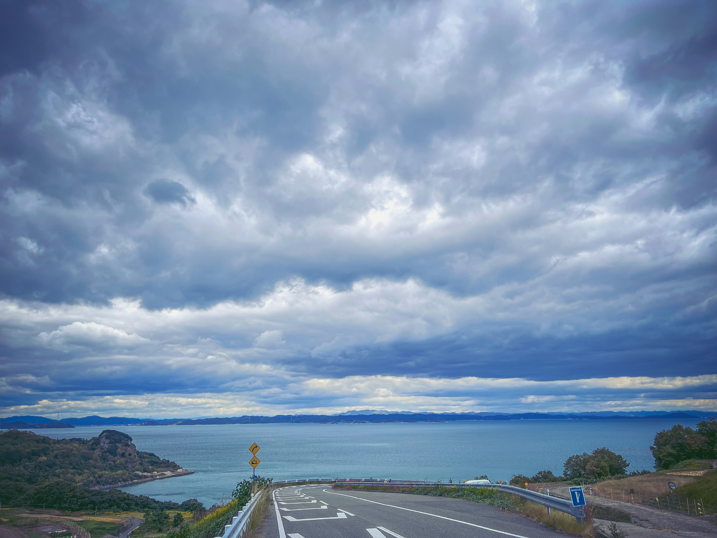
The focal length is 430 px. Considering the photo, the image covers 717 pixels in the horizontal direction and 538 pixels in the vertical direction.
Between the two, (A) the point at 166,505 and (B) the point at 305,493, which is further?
(A) the point at 166,505

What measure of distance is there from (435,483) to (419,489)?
3.44 ft

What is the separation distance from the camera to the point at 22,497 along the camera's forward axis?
62719 millimetres

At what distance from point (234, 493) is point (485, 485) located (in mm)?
11498

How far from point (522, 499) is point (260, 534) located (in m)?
8.56

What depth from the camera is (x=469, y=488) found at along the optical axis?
1981cm

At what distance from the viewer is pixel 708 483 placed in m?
27.3

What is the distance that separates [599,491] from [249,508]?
2894cm

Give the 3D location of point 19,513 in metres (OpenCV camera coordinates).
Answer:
(-41.06, 29.60, 52.00)

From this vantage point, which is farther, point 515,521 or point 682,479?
point 682,479

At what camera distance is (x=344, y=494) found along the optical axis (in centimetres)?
2559

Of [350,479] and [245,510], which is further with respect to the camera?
[350,479]

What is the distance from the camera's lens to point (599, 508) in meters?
17.9

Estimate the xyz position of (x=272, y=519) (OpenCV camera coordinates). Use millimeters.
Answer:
(-2534, 7362, 12586)

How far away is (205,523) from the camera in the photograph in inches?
524

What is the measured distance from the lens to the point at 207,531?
11398 millimetres

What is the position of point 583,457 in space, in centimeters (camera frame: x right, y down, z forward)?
(2436, 2038, 4641)

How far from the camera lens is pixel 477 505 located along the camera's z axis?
15.5 metres

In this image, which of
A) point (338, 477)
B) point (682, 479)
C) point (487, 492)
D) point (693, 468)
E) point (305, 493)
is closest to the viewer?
point (487, 492)

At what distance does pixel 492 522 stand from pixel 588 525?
236 centimetres

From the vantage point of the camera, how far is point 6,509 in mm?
55469

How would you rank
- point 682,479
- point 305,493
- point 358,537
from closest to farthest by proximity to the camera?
point 358,537 → point 305,493 → point 682,479

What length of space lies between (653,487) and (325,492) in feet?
78.9
